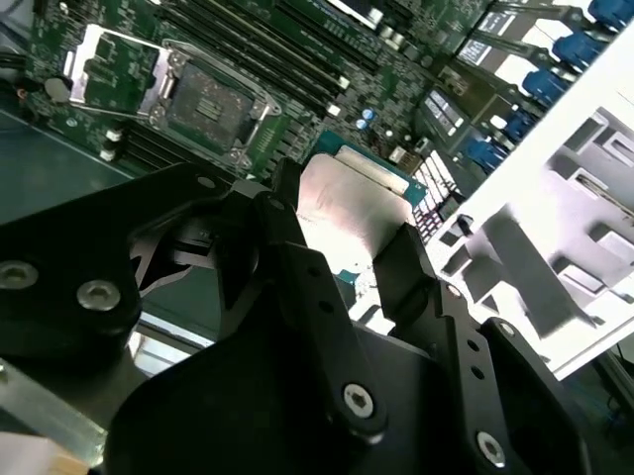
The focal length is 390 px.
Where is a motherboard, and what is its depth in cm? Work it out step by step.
Position in the image: (236, 84)
Edge pixels: (30, 90), (427, 90)
Apparent size = 427 - 30 = 397 px
True size ≈ 32.2 cm
Distance = focal length · true size / apparent size = 390 · 32.2 / 397 = 31.6 cm
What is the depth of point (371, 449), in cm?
6.1
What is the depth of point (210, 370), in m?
0.064
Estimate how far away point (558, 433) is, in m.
0.082
